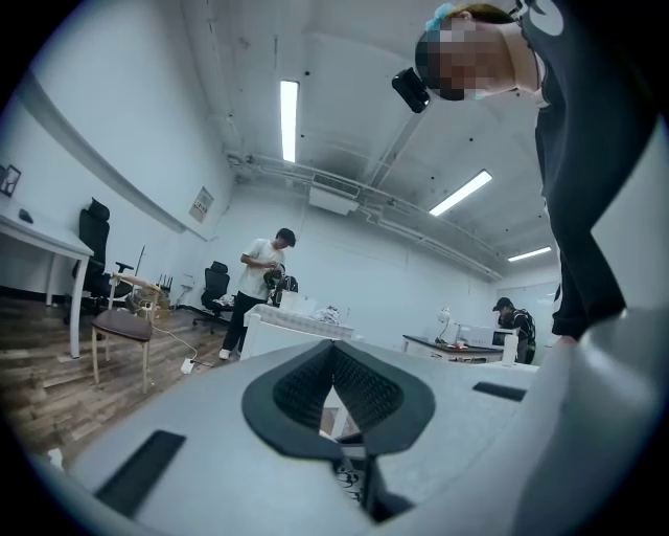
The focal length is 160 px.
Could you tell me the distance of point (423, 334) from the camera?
3392 millimetres

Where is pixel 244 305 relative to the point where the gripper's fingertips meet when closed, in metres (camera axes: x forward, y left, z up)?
(1.495, 0.999, -0.396)

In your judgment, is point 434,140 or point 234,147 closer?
point 434,140

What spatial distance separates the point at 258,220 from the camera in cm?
313.8

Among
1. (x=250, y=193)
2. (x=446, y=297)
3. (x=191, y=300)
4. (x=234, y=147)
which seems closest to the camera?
(x=234, y=147)

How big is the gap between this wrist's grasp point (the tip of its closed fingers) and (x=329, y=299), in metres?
3.106

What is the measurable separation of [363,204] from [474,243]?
3.994m

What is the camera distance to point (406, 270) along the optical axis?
11.748 feet

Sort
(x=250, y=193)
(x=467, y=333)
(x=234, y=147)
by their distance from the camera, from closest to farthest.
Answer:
1. (x=467, y=333)
2. (x=234, y=147)
3. (x=250, y=193)

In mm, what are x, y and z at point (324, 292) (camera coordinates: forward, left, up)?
(3151, 163, -557)

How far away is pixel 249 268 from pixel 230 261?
1678mm

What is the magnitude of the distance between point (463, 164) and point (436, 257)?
95.21 inches

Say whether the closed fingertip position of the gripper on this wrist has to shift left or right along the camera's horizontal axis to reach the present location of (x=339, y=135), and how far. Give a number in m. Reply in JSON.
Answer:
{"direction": "right", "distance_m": 0.101}

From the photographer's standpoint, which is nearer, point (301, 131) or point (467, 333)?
point (467, 333)

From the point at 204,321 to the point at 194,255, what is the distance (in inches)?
50.64

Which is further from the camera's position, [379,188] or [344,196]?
[379,188]

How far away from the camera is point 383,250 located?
3.553 metres

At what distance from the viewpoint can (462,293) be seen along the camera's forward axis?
151.51 inches

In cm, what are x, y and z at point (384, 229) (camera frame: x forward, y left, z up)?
(365.1, -124.3, 85.3)

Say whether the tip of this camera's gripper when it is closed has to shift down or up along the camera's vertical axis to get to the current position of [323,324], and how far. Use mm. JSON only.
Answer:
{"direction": "down", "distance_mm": 516}

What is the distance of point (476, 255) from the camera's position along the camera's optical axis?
400.6cm

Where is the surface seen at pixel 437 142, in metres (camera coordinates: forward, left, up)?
(1.908, -1.715, 2.002)

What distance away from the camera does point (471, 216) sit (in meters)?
3.176

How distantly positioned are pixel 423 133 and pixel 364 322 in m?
3.644

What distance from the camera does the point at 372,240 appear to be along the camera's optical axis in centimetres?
354.9

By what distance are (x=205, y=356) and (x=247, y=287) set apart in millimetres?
905

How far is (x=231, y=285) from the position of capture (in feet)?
9.244
